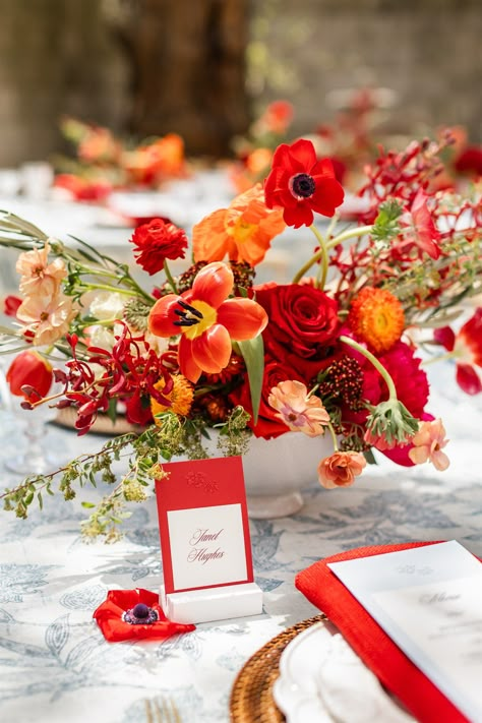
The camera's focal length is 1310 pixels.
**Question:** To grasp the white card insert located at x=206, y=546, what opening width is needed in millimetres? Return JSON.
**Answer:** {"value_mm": 56}

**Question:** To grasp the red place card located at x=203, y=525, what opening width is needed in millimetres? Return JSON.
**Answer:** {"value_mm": 67}

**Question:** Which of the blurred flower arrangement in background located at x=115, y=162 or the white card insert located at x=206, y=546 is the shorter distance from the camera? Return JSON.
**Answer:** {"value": "white card insert"}

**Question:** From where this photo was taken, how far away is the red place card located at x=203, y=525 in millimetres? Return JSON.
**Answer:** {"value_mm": 976}

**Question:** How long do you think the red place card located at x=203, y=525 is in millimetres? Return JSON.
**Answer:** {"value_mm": 96}

